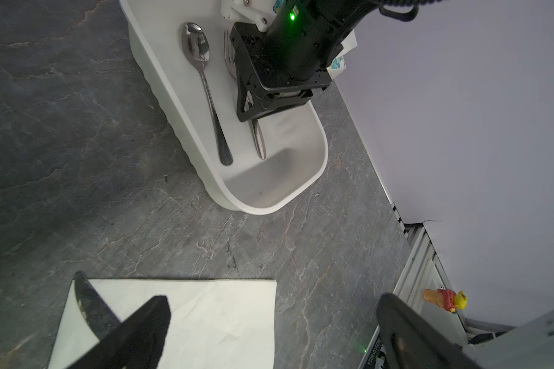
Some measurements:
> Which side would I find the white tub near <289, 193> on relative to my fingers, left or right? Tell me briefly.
Right!
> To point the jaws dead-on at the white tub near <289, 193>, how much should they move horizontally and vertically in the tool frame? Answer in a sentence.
The gripper should go 25 mm to the right and 21 mm down.
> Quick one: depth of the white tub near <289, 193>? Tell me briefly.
229 mm from the camera.
